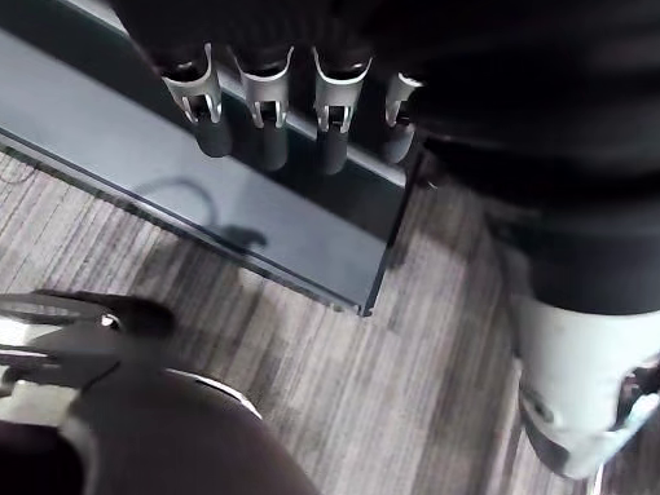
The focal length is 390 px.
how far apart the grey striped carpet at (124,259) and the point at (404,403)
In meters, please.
Around 0.515 meters.

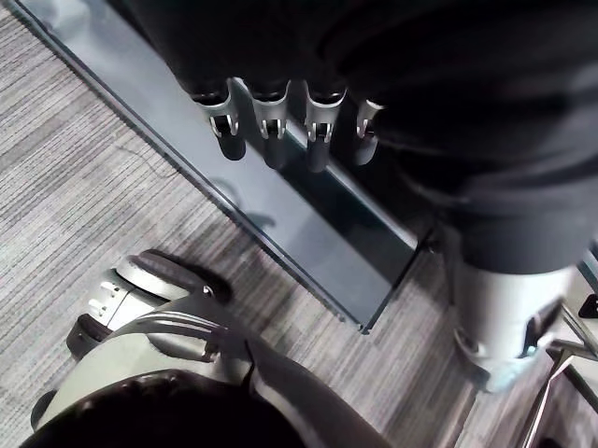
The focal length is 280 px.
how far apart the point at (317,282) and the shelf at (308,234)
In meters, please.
Around 0.086 meters.

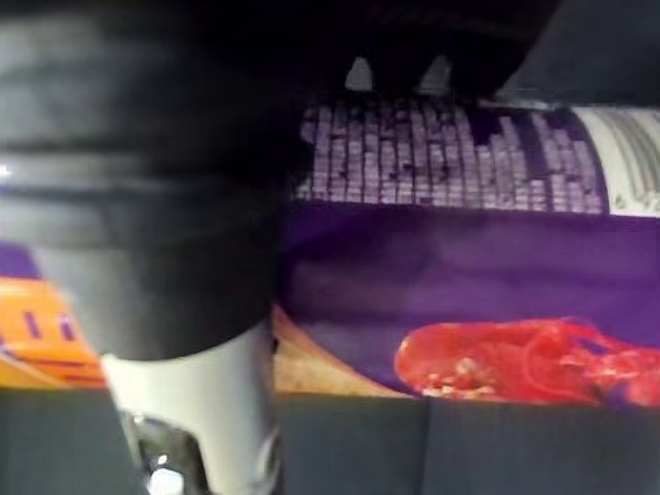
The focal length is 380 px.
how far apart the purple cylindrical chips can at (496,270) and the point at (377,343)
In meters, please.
Around 0.027 meters.

